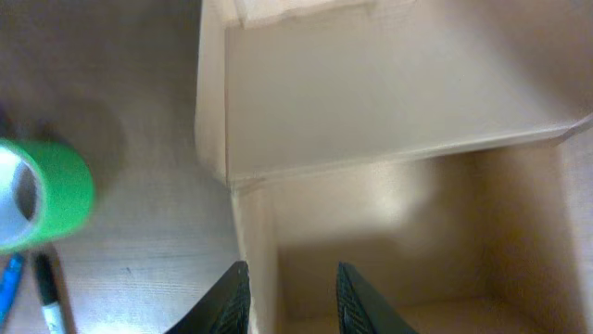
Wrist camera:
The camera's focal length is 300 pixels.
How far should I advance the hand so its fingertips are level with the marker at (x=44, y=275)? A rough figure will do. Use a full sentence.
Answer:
In the pointing direction, the distance still to close between the jaws and the marker at (x=44, y=275) is 14 centimetres.
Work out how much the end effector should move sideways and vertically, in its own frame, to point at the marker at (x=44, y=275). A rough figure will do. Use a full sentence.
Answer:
The alignment correction needed for the marker at (x=44, y=275) in the gripper's frame is 24 centimetres left and 14 centimetres down.
